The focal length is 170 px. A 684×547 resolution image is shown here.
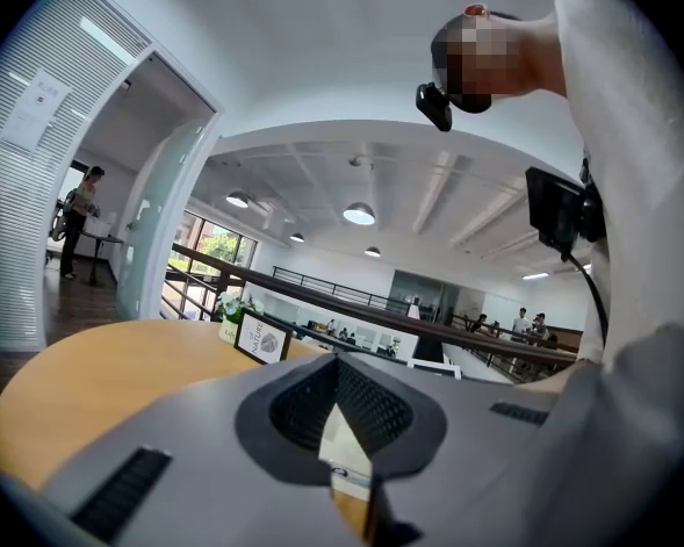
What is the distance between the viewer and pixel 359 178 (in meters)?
3.431

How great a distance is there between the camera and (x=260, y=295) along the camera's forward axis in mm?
6327

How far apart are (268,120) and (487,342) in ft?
6.637

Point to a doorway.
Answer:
[136,204]

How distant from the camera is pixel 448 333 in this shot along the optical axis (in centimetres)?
70.0

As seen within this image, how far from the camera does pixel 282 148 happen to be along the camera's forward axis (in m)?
2.705

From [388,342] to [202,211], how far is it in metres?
6.481

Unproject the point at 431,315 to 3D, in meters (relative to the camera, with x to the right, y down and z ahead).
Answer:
(2.996, 1.404, 5.487)

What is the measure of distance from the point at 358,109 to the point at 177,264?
16.215 ft

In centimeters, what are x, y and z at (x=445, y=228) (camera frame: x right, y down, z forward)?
(307.4, -132.8, 472.7)

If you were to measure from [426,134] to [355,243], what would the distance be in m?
5.072

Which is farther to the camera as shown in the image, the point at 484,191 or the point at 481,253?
the point at 481,253

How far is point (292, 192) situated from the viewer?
4.497m

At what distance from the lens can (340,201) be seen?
460.0 cm

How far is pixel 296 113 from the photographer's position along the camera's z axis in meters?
1.006

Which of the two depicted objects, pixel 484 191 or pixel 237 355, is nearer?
pixel 237 355

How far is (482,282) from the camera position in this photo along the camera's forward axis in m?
4.968
